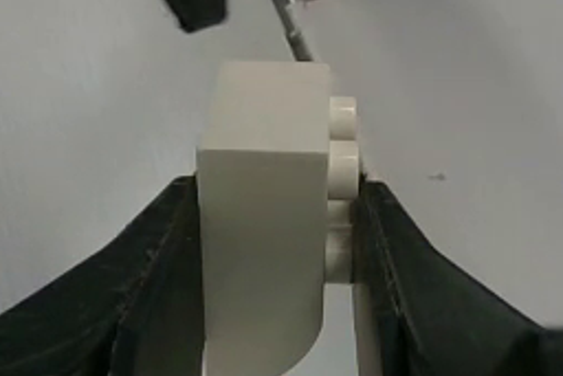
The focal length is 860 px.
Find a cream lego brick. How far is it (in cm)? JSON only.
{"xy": [262, 207], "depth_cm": 12.9}
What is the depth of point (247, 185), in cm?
12.7
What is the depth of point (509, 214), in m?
0.48
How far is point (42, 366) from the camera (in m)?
0.07
